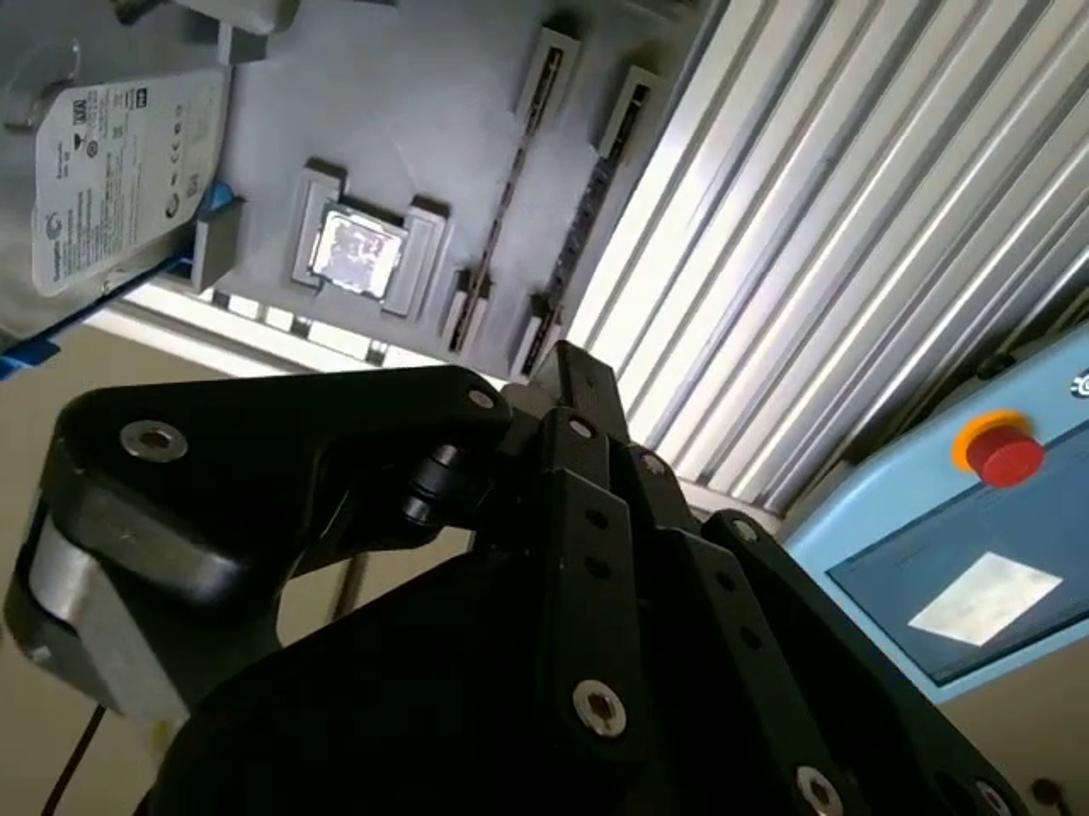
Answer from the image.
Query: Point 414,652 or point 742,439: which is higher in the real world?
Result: point 414,652
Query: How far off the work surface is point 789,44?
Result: about 0 millimetres
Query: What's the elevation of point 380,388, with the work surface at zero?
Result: about 218 millimetres
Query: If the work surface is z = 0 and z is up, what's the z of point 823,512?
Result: about 40 millimetres
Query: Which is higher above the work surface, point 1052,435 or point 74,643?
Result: point 74,643
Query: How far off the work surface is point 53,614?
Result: about 254 millimetres
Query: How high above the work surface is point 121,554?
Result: about 256 millimetres
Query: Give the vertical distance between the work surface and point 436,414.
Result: about 219 millimetres
